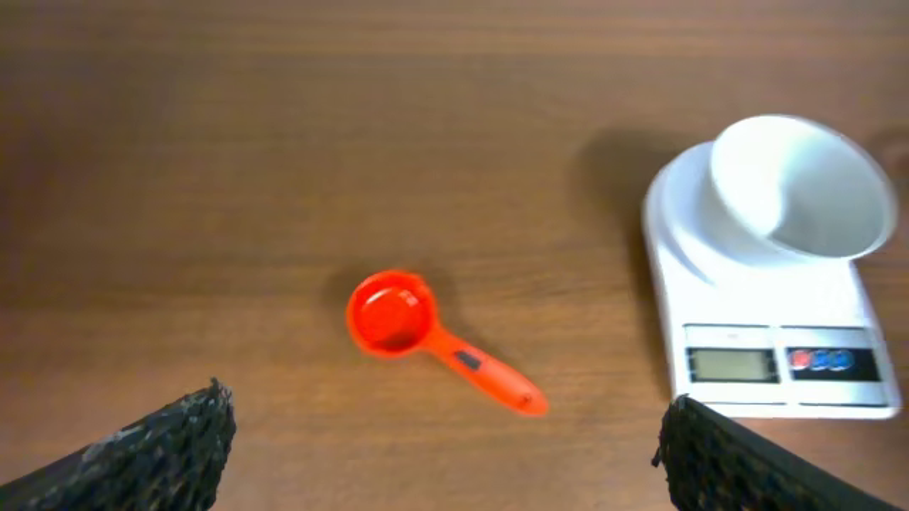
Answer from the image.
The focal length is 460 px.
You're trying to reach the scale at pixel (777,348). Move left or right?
Right, I think.
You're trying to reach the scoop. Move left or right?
Left, I think.
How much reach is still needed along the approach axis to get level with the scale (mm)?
Close to 194 millimetres.
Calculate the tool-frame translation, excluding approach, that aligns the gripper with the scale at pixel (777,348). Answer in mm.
You'd move 231 millimetres right and 131 millimetres down.
